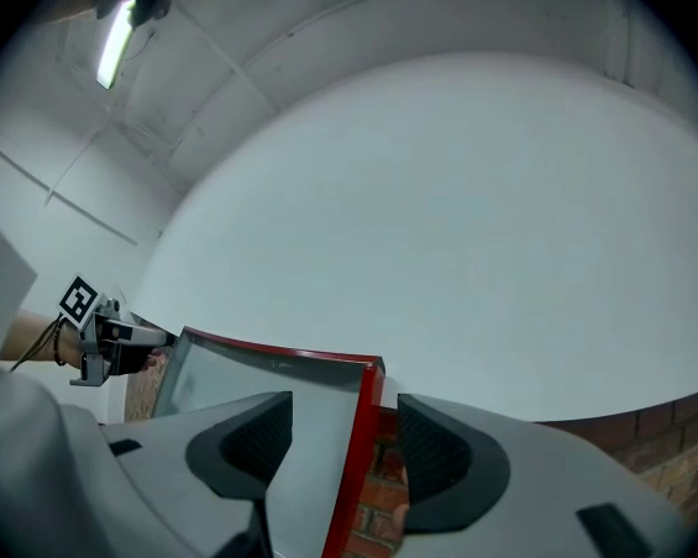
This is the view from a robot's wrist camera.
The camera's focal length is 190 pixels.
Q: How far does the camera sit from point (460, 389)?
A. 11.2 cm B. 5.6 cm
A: A.
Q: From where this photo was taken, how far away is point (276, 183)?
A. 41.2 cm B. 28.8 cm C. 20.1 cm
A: A.
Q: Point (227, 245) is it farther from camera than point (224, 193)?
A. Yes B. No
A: B.
